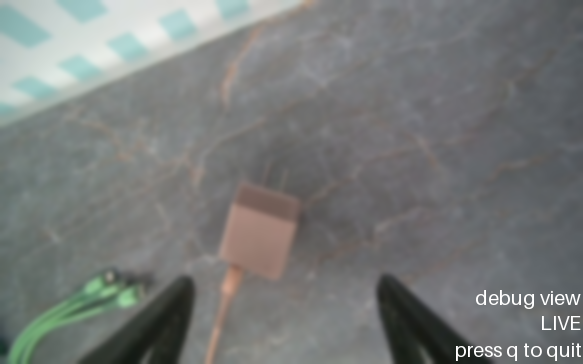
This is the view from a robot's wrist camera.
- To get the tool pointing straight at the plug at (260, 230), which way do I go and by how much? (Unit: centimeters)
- left by 1.4 cm, up by 0.6 cm
